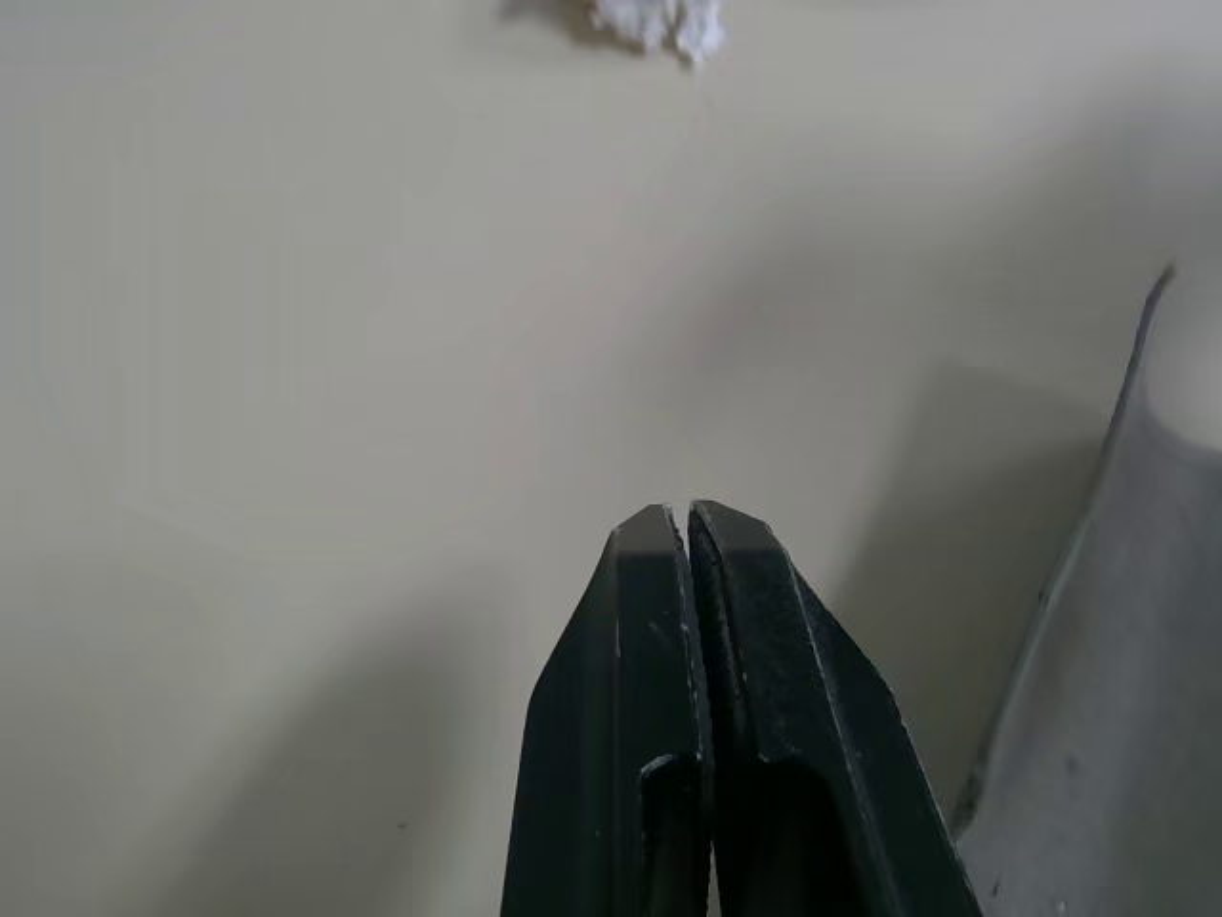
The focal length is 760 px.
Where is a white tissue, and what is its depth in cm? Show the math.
Pixel: (652, 37)
Edge pixels: (613, 31), (722, 31)
Span in pixels = 722 - 613 = 109 px
Real span ~ 3.8 cm
Distance from the camera = focal length * real span / span in pixels = 760 * 3.8 / 109 = 26.5 cm
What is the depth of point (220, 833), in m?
0.123
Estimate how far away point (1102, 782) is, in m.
0.127
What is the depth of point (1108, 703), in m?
0.137
